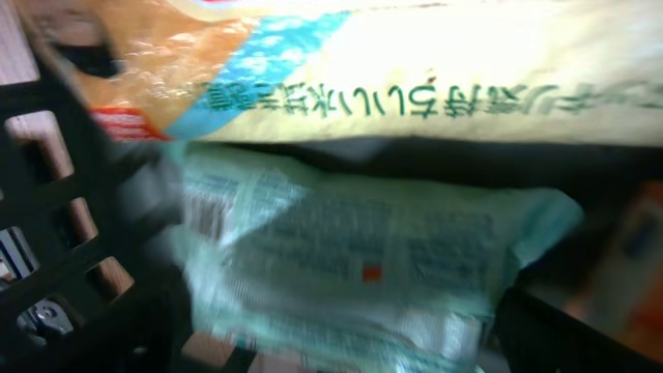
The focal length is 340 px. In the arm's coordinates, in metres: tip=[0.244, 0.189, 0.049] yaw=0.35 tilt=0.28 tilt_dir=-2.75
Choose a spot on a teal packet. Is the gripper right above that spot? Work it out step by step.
Teal packet: pixel (350, 269)
Where the gripper would land: (331, 305)
Offset right in the image ~ 0.005 m
Offset up in the image ~ 0.015 m
Image right, in the arm's axes = (cos(yaw), sin(yaw)) = (cos(0.35), sin(0.35)) = (0.939, 0.343)
Image up, in the arm's axes = (-sin(yaw), cos(yaw)) = (-0.343, 0.939)
Move = offset right * image right + offset up * image up = 0.005 * (0.939, 0.343) + 0.015 * (-0.343, 0.939) = (0.000, 0.016) m
Goal = tip + move = (0.244, 0.189) + (0.000, 0.016) = (0.244, 0.205) m
Length of the move = sqrt(0.000**2 + 0.016**2) = 0.016 m
Lined up (within 0.02 m)? 0.016 < 0.02, so yes
